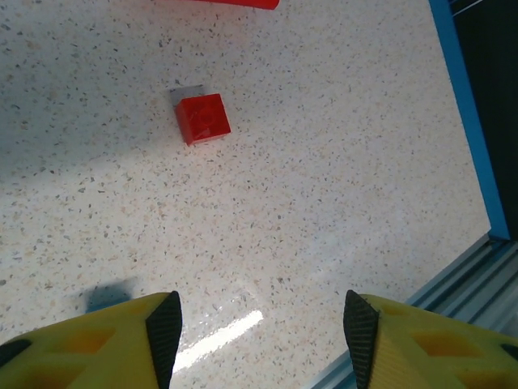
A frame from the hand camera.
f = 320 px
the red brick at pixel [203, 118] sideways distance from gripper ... Left 4.6 centimetres.
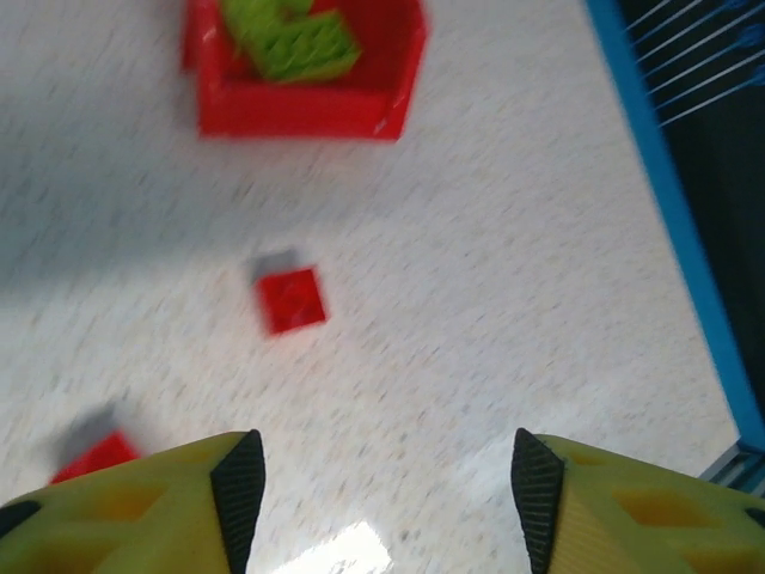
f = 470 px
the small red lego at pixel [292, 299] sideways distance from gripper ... Left 5.2 centimetres.
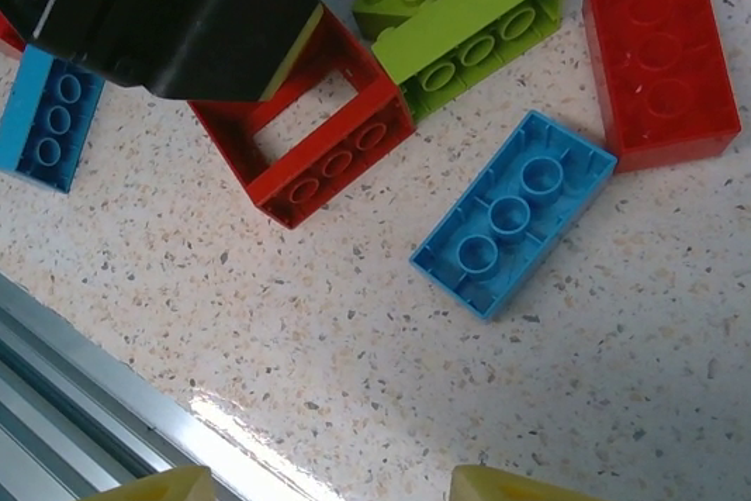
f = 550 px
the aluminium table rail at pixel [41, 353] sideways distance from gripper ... Left 13.8 centimetres.
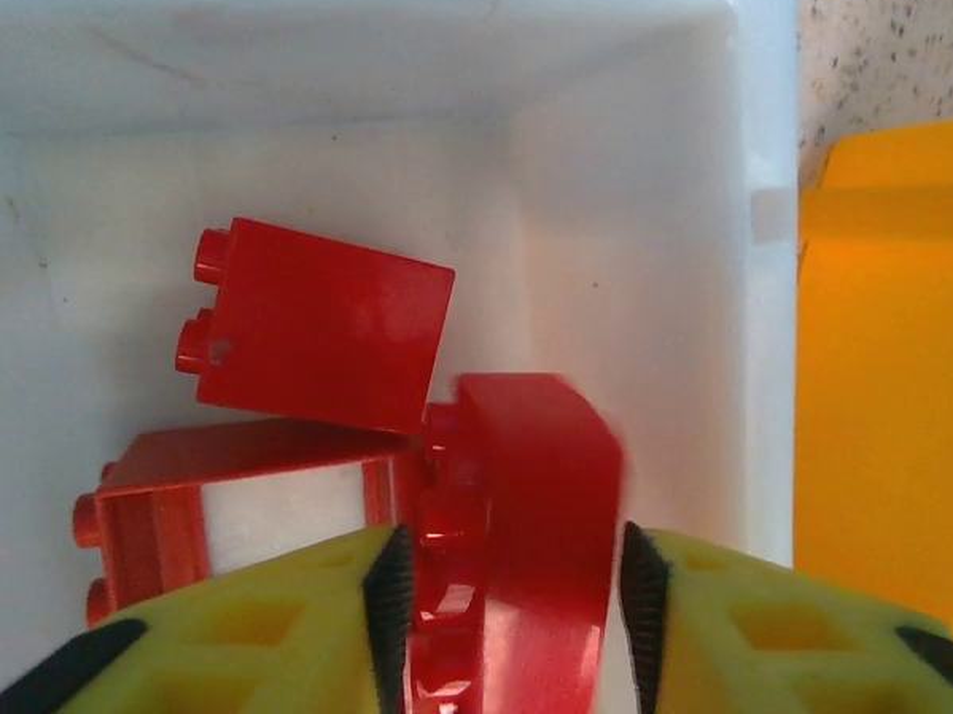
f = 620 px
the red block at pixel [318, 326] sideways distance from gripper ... Left 3.5 centimetres.
